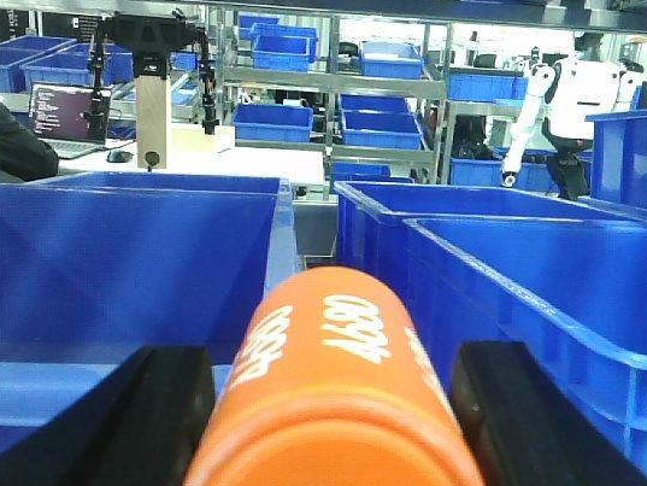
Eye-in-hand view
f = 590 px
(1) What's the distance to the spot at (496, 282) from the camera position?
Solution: About 383 mm from the camera.
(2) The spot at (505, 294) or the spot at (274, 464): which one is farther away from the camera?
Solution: The farther one is the spot at (505, 294).
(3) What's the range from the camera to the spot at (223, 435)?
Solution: About 86 mm from the camera.
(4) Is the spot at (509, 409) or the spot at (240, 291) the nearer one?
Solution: The spot at (509, 409) sits closer.
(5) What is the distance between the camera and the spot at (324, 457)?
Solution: 82 mm or so.
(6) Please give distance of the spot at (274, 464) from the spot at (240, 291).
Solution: Roughly 569 mm in a straight line.
